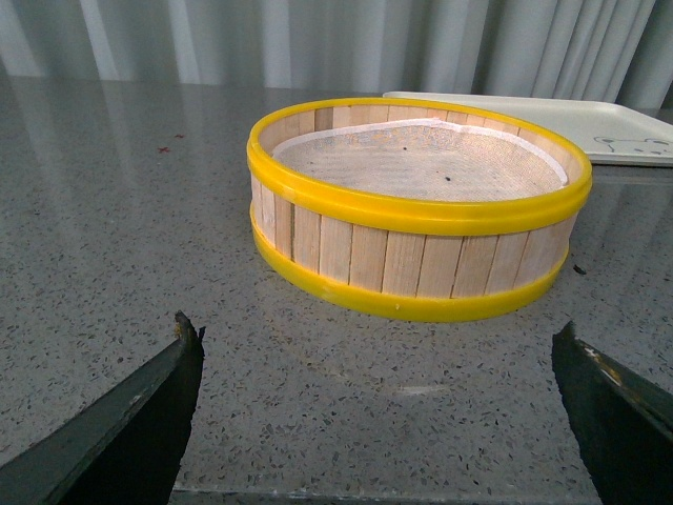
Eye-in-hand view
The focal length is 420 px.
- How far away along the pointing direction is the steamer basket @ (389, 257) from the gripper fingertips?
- 10.1cm
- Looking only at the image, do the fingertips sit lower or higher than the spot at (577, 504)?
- higher
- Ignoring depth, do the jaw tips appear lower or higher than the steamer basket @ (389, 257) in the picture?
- lower
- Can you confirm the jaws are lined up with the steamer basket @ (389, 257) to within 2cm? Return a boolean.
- false
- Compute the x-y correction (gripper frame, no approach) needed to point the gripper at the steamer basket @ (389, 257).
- right by 1.7cm, then down by 3.3cm
